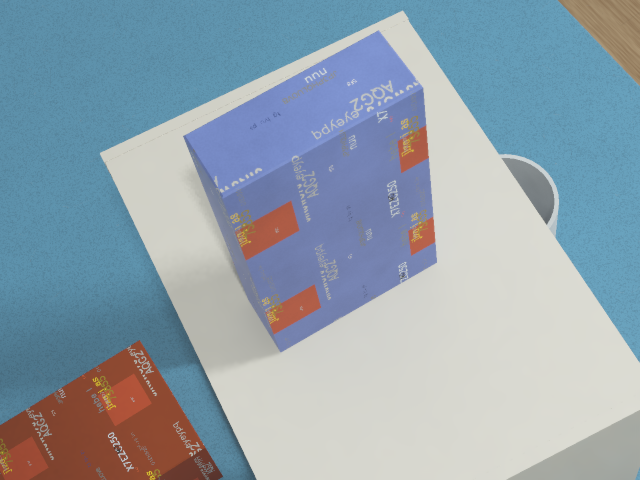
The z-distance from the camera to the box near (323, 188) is 21 inches.
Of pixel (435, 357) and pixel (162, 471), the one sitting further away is pixel (162, 471).
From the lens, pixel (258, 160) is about 20 inches away.
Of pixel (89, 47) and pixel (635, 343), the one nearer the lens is pixel (635, 343).
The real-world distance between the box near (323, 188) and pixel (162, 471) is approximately 15 inches.
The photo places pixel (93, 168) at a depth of 41 inches.
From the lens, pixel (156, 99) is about 42 inches away.
